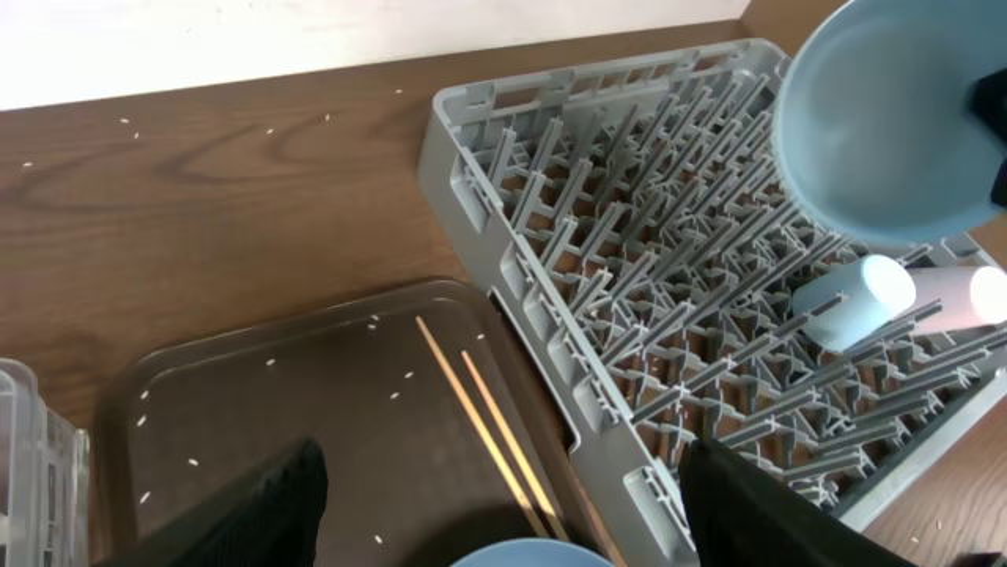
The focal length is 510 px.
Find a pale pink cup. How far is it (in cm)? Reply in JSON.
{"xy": [968, 296], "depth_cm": 49.3}
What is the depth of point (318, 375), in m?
0.401
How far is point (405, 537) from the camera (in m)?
0.358
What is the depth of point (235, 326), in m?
0.407
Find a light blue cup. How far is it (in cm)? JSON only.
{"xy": [850, 300], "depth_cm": 46.7}
